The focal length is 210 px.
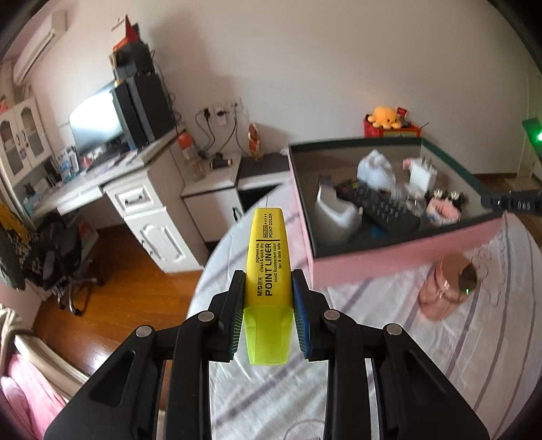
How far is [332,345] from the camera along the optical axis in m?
0.06

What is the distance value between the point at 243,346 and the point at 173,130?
114.2 centimetres

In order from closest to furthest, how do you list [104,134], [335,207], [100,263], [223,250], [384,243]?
1. [384,243]
2. [335,207]
3. [223,250]
4. [104,134]
5. [100,263]

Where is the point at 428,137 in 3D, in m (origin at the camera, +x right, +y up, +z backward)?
(1.223, 0.635, -1.115)

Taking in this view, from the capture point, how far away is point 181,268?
1.16m

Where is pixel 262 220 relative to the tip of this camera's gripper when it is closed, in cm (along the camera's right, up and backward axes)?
(-0.2, 3.6, -1.5)

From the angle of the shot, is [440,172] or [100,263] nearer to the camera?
[440,172]

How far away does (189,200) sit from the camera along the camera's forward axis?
1.02 m

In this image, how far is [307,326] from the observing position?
0.233ft

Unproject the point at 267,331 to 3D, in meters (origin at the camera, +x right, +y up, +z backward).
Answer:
(0.001, -0.056, -0.096)

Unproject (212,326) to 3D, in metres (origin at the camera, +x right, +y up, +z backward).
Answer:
(-0.020, -0.039, -0.071)

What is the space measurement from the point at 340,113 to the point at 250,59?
616 mm

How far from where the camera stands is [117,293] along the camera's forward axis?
1.12 metres

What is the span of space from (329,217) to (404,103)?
1403mm

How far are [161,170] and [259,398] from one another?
0.94 meters

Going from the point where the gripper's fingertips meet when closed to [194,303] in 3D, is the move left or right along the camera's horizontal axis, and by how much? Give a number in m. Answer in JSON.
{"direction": "left", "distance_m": 0.076}

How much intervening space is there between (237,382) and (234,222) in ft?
3.32

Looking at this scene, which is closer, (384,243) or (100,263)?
(384,243)

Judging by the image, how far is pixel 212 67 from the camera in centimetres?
90.0

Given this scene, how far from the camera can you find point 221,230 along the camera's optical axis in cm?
116.8

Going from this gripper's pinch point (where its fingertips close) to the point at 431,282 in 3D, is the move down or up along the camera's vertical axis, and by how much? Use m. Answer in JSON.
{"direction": "down", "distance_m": 0.019}

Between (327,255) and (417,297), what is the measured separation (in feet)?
0.36

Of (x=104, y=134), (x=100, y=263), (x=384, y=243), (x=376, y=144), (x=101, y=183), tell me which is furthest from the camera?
(x=100, y=263)

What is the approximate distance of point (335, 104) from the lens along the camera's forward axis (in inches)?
41.24

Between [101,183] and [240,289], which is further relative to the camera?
[101,183]

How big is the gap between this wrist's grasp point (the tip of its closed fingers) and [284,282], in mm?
27

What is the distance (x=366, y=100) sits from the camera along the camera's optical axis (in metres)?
1.01
